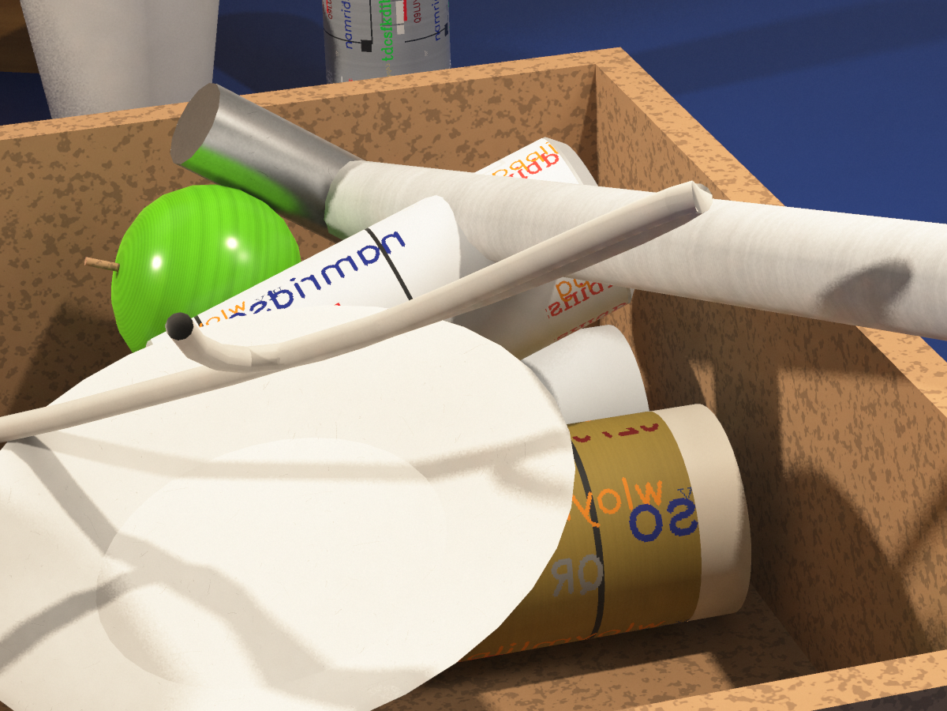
Input: Not the pixel distance, the real one: how far is the hammer at column 529, row 212 from the plate at column 279, row 526 in mm? Answer in a sentence.
Output: The distance from the hammer at column 529, row 212 to the plate at column 279, row 526 is 106 millimetres.
Input: Depth to the plate at column 279, row 526, please. Measure in mm. Answer in a sentence.
Output: Measured from the camera, the plate at column 279, row 526 is 739 millimetres away.
Input: From the camera, how far is the hammer at column 529, row 212 in mm? Answer in a sentence.
Output: The hammer at column 529, row 212 lies at roughly 753 millimetres from the camera.
Input: Camera-to-point column 895, row 142 range in mm? Answer in a sentence.
Output: The range from the camera to point column 895, row 142 is 1193 millimetres.
Input: Is point column 159, row 422 or is point column 428, row 159 the farther one from the camera? Answer in a sentence.
Output: Between point column 159, row 422 and point column 428, row 159, the greater distance from the camera belongs to point column 428, row 159.
Input: From the camera, how far is point column 166, row 285 in mm? Answer in a sentence.
Output: Point column 166, row 285 appears at a camera distance of 827 millimetres.
